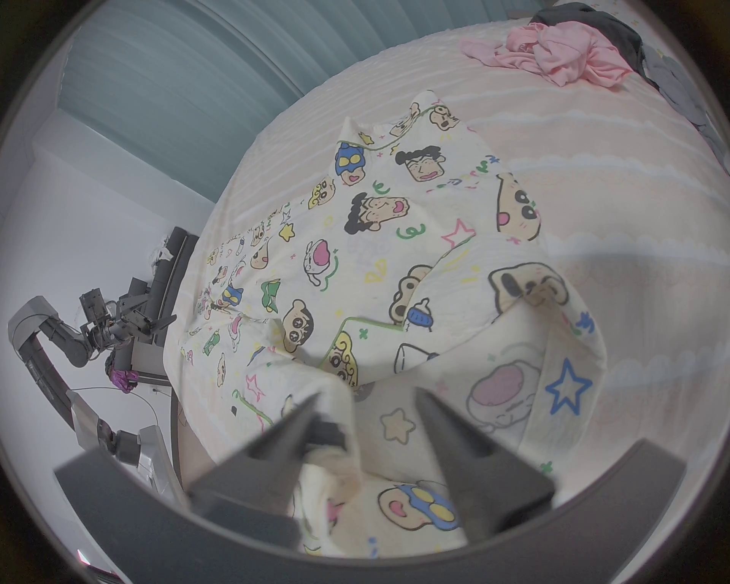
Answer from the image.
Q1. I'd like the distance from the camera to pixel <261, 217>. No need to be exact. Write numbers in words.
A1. Thirty-three centimetres

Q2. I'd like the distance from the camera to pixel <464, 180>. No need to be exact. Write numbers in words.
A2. Twelve centimetres

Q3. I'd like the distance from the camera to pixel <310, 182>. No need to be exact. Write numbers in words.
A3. Twenty-seven centimetres

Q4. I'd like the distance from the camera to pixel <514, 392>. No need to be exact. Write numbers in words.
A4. Eight centimetres

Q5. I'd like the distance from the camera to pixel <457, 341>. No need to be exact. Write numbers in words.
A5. Ten centimetres

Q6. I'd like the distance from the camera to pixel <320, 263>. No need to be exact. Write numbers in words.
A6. Nineteen centimetres

